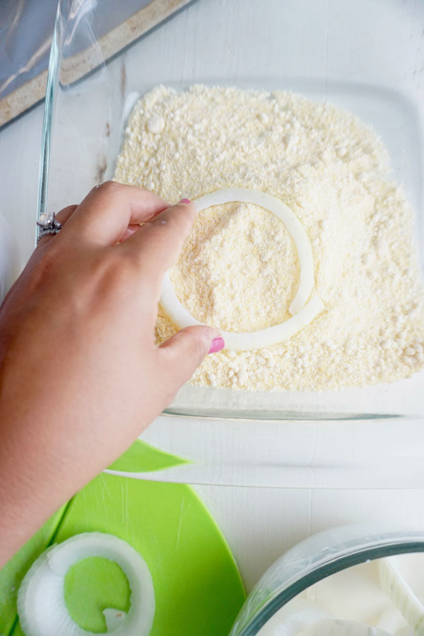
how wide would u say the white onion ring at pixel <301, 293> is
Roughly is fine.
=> 8 cm
